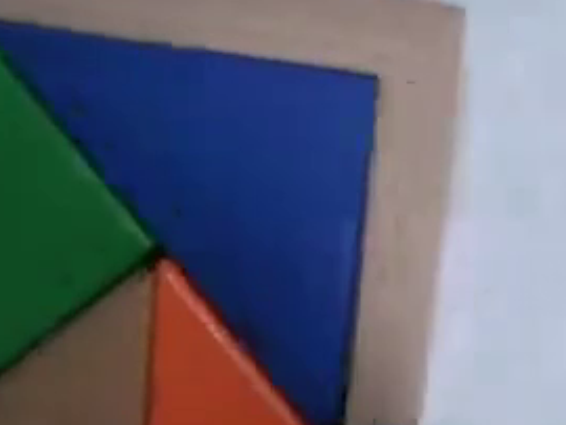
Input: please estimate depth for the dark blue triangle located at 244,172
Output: The depth is 12.0 centimeters.
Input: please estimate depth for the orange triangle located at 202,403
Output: About 12.0 centimeters.
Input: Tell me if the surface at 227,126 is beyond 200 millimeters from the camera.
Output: no
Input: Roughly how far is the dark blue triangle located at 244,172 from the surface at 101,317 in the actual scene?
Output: It comes to 2.5 centimeters.
